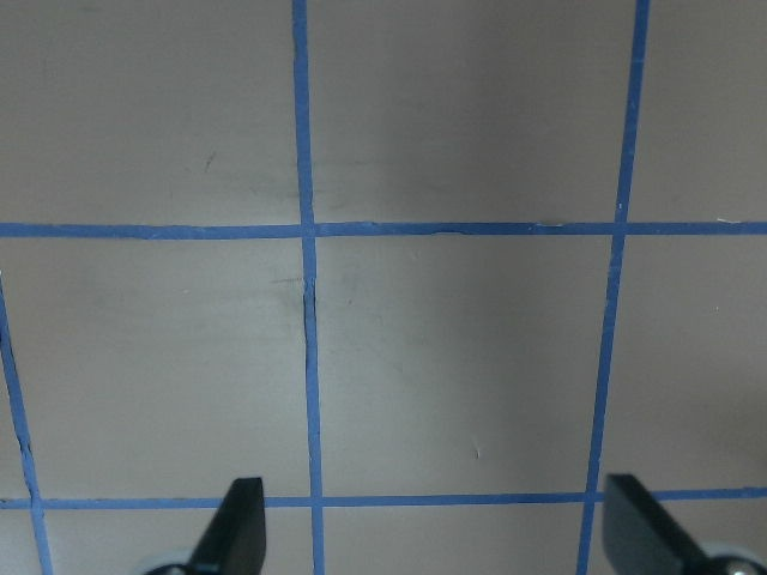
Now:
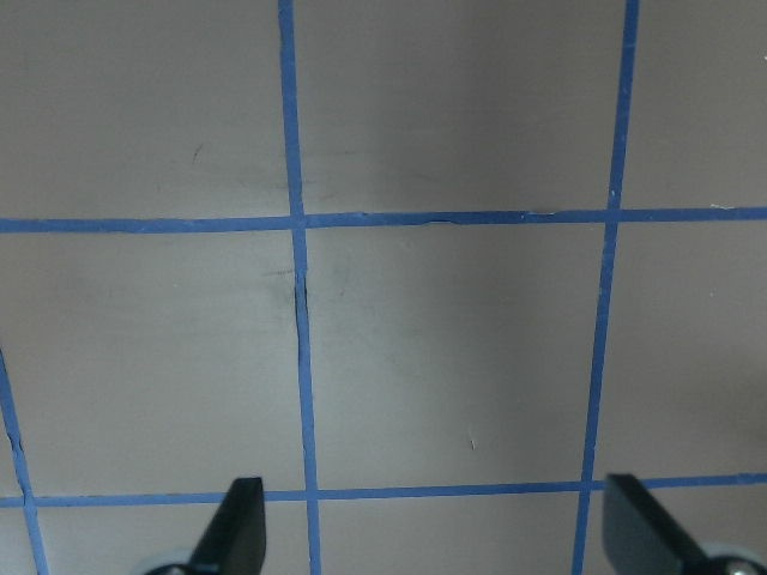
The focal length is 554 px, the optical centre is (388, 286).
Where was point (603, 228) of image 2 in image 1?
[610, 240]
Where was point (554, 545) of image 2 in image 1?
[557, 556]
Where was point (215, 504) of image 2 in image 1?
[218, 507]
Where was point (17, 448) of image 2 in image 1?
[25, 450]
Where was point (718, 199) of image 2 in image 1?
[725, 213]
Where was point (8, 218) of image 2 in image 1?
[23, 223]
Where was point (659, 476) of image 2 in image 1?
[663, 488]
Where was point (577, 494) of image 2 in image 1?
[581, 505]
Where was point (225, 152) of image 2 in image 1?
[238, 161]
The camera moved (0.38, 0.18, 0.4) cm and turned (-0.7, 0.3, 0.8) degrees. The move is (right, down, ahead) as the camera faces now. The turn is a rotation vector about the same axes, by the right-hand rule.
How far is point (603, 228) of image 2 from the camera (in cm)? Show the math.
Match in image 1: (610, 240)
Lens distortion: small
With the camera's turn undone = (610, 240) rotated by (0.7, -0.3, -0.8) degrees = (606, 230)
Shift in x = 606 − 603 = 3 px, too small to triangulate
Depth by eye ≈ 42.8 cm
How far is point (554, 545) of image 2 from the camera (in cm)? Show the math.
Match in image 1: (557, 556)
Lens distortion: small
With the camera's turn undone = (557, 556) rotated by (0.7, -0.3, -0.8) degrees = (557, 545)
Shift in x = 557 − 554 = 3 px, too small to triangulate
Depth by eye ≈ 50.4 cm
